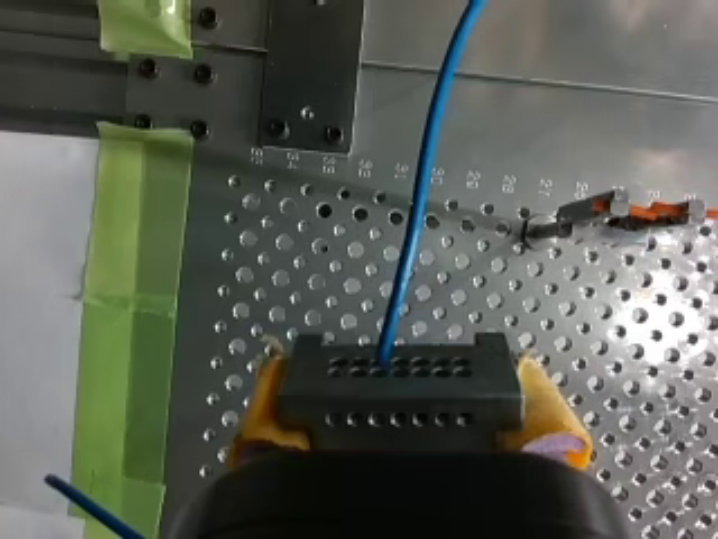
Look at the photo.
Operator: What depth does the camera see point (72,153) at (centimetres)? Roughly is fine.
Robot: approximately 38 centimetres
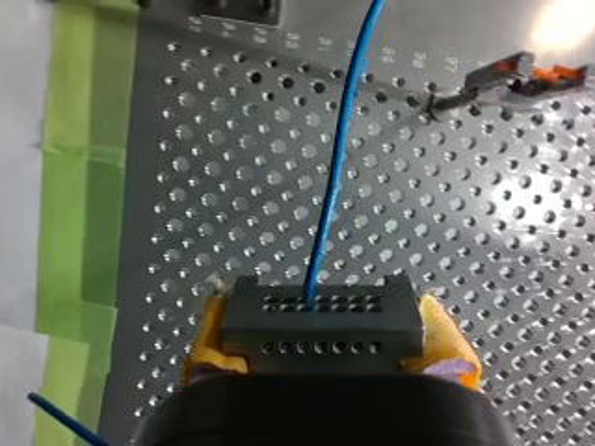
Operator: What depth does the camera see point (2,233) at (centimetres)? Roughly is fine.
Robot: approximately 37 centimetres
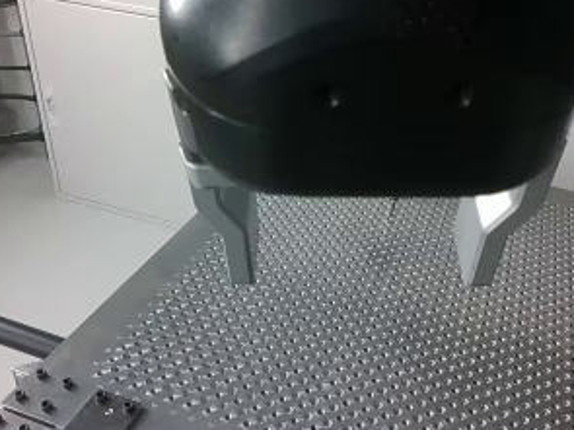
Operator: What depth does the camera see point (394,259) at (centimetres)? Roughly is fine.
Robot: approximately 79 centimetres
